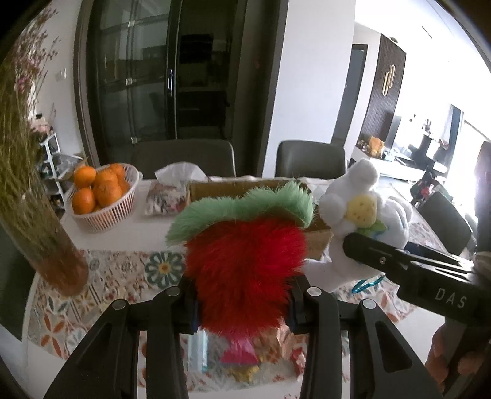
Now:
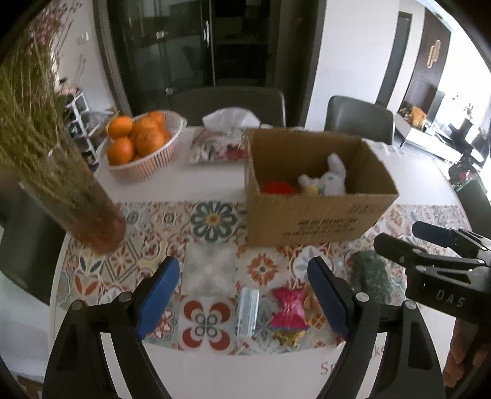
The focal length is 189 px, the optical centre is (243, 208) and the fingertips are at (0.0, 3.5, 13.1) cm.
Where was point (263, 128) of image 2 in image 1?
[210, 180]
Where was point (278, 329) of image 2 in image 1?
[231, 366]
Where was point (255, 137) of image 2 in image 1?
[195, 191]
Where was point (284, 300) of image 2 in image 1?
[232, 339]
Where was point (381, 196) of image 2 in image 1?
[316, 233]
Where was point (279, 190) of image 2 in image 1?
[217, 238]
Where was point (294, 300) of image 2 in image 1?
[241, 338]
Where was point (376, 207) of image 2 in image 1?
[314, 244]
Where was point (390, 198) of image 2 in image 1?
[326, 234]
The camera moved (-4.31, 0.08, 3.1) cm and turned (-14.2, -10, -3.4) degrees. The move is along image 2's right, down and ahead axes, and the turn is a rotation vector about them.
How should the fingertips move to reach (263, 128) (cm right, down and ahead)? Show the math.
In image 1: (210, 180)
Lens distortion: too large to triangulate
Depth ≈ 29.3 cm
Right of the camera ≈ 3.3 cm
Down from the camera ≈ -13.4 cm
From the fingertips = (right, down, depth) - fingertips = (3.3, -13.4, 29.3) - (0.0, 3.5, 13.1) = (3.3, -16.9, 16.2) cm
Is that point where the fingertips would close? no
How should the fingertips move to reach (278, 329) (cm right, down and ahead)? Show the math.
In image 1: (231, 366)
Lens distortion: too large to triangulate
Depth ≈ 24.2 cm
Right of the camera ≈ 5.4 cm
Down from the camera ≈ 18.5 cm
From the fingertips = (right, down, depth) - fingertips = (5.4, 18.5, 24.2) - (0.0, 3.5, 13.1) = (5.4, 15.0, 11.1) cm
Is that point where the fingertips would close? no
